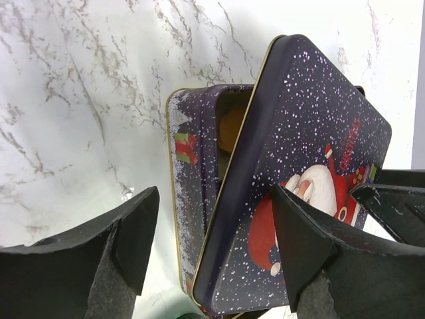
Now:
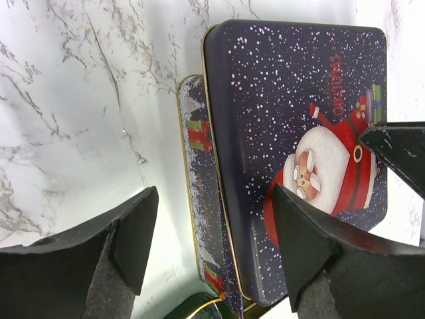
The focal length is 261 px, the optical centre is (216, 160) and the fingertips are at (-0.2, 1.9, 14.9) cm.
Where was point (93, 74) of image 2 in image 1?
[77, 111]
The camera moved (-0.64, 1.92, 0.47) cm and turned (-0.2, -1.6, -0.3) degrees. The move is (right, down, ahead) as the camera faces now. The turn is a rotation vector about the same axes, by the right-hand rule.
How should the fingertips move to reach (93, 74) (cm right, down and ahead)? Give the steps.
Same point in image 1: (77, 111)
Lens distortion: small
Corrected for the turn = (77, 111) rotated by (0.2, 1.6, 0.3) degrees = (86, 110)
Shift in y = 110 - 74 = 36 px
Pixels from centre = 110 - 160 = -50 px
Depth = (focal length * move down - pixels from centre * move ahead) / shift = (261 * 1.92 - (-50) * 0.47) / 36 = (501.12 - (-23.5)) / 36 = 524.62 / 36 = 14.6 cm
Right of the camera = (x - centre x) * depth / focal length = (93 - 216) * 14.6 / 261 = -6.9 cm
Down from the camera = (y - centre y) * depth / focal length = (74 - 160) * 14.6 / 261 = -4.8 cm
Offset = (right, down, depth) - fingertips = (-6.9, -4.8, 14.6) - (-0.2, 1.9, 14.9) = (-6.7, -6.7, -0.3) cm
Is that point where the fingertips would close? no
